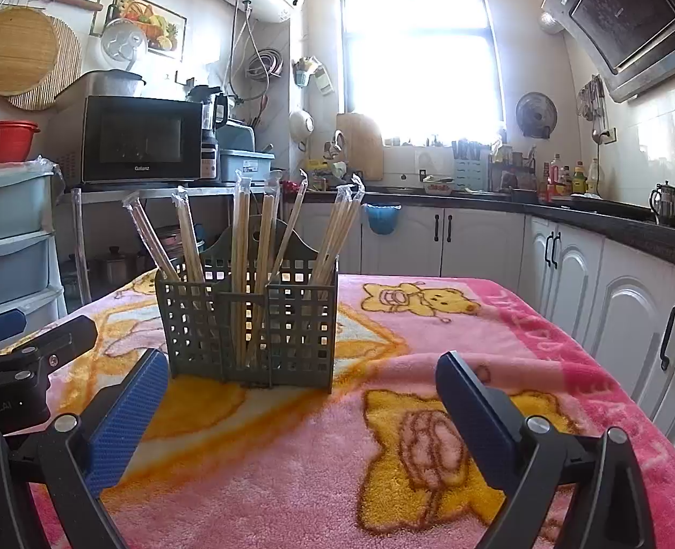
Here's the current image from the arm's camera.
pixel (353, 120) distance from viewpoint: 204.9 centimetres
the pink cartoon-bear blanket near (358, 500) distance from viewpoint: 17.7 centimetres
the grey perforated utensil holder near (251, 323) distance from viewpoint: 30.3 centimetres
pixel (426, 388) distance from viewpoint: 30.8 centimetres
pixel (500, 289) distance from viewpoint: 63.0 centimetres
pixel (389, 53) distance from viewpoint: 197.3 centimetres
